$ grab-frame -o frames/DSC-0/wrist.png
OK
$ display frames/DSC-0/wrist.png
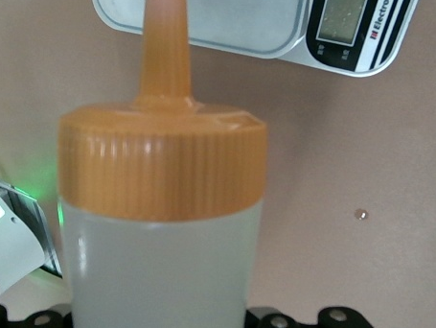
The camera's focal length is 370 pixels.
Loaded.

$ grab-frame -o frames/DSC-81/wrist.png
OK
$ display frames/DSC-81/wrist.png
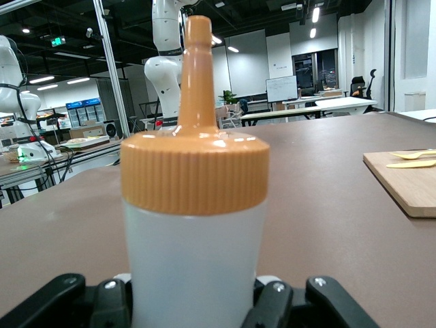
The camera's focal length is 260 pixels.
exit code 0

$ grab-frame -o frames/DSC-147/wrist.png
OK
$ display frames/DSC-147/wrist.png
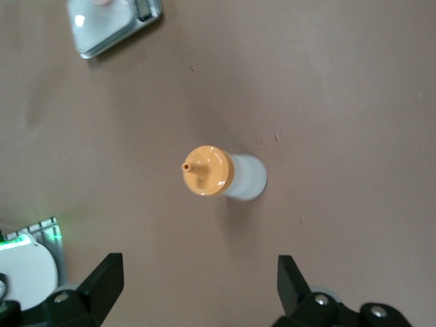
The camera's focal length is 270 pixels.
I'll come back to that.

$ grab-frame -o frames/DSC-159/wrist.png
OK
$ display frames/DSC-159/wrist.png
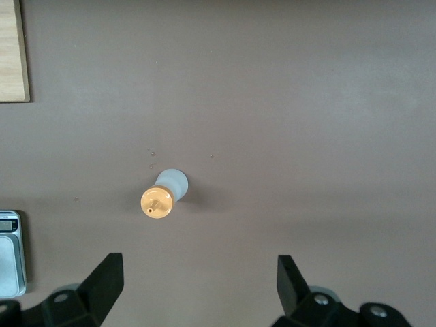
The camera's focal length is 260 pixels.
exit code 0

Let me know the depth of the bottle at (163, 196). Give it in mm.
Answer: 437
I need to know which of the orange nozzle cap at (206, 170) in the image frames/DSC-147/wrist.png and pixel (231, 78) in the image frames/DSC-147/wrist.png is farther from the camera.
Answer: pixel (231, 78) in the image frames/DSC-147/wrist.png
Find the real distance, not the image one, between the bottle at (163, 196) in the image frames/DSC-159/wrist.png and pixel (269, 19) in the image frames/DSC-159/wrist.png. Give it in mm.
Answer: 426
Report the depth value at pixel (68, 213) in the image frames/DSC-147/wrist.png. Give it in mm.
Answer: 562
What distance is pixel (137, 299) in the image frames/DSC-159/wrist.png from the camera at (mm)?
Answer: 630
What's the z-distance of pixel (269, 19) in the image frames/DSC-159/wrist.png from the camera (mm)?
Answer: 551
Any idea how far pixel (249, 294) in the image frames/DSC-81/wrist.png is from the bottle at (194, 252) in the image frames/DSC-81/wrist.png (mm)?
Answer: 41
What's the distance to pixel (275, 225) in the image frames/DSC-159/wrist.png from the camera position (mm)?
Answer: 607
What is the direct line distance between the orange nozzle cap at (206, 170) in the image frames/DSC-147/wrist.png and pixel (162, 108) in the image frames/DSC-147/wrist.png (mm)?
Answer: 264
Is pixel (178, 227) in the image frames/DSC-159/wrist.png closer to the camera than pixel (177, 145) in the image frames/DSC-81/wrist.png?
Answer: no
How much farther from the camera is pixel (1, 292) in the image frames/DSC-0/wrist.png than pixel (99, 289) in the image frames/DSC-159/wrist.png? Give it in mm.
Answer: 427
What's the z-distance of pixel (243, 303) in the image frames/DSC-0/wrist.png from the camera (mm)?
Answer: 112
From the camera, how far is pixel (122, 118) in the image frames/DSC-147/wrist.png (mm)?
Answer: 532
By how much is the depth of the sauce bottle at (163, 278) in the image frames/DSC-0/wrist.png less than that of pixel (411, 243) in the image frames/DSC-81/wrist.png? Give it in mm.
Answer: 226
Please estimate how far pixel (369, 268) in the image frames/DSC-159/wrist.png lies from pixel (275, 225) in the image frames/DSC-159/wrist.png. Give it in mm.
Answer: 252
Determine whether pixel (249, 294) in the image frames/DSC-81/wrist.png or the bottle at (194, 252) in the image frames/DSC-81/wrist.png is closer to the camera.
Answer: bottle at (194, 252) in the image frames/DSC-81/wrist.png
